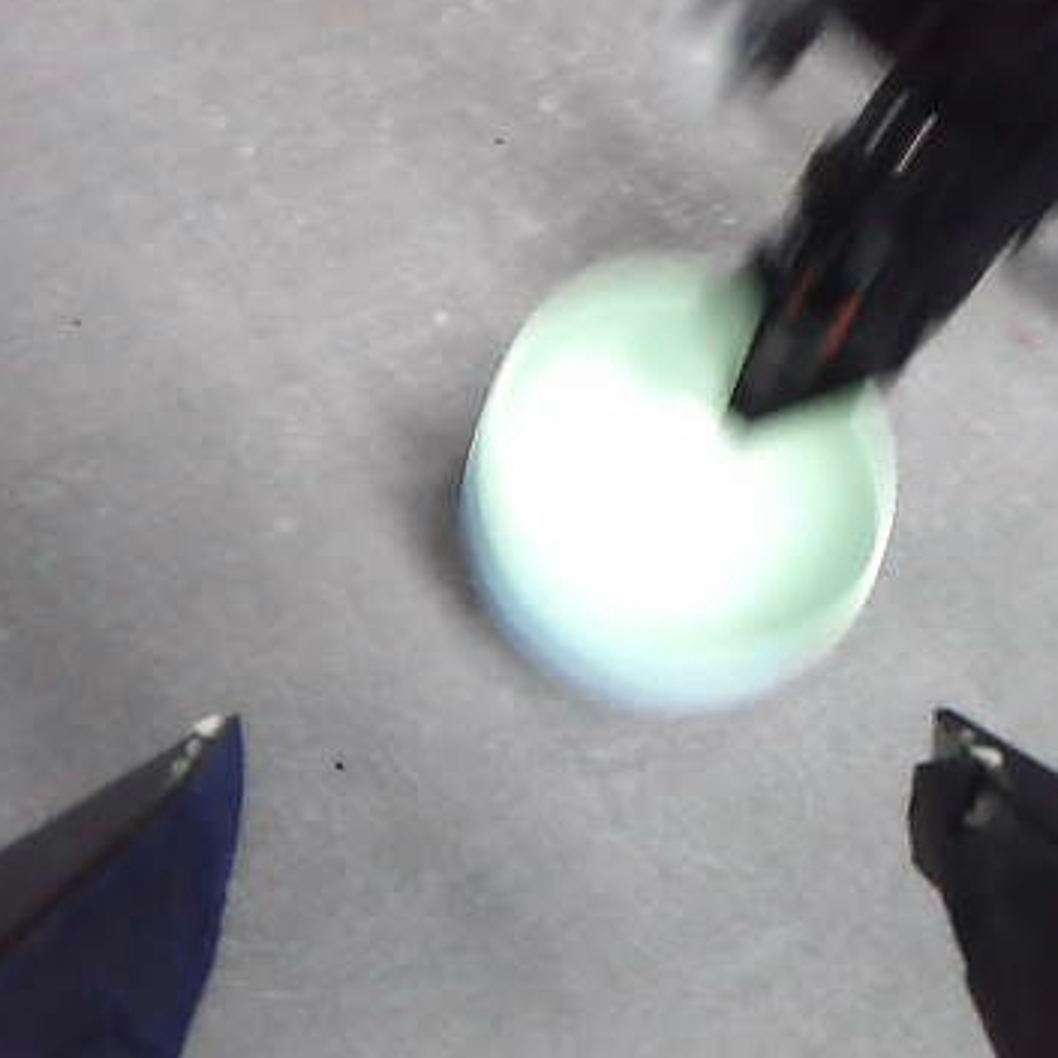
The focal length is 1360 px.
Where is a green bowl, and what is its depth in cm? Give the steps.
Position in the image: (671, 551)
Edges: (485, 413), (875, 569)
Span in pixels = √((875 - 485)² + (569 - 413)²) = 420 px
Real span ≈ 13.8 cm
Distance from the camera = focal length · real span / span in pixels = 1360 · 13.8 / 420 = 44.7 cm
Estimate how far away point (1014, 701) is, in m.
0.540
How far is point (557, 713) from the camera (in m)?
0.514
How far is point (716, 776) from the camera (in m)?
0.506
